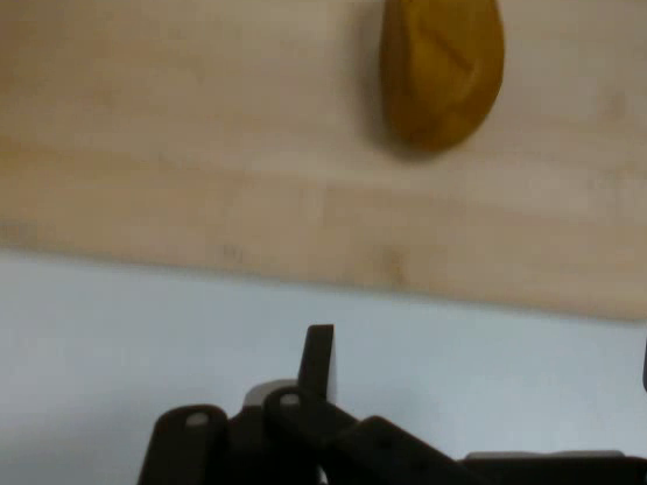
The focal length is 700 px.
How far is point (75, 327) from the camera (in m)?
0.30
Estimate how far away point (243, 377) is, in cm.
30.6
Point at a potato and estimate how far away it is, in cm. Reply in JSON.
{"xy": [442, 64], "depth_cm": 29.5}
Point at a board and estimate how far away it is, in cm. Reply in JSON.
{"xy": [233, 160], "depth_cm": 32.3}
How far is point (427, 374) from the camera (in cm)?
31.7
